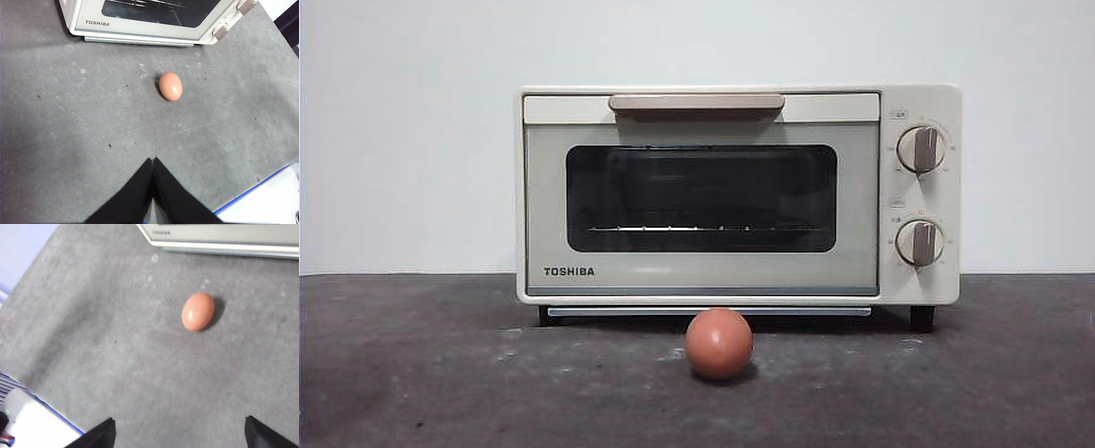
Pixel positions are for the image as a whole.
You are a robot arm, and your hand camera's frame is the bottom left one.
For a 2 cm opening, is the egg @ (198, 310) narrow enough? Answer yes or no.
No
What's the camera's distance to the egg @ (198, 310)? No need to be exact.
14 in
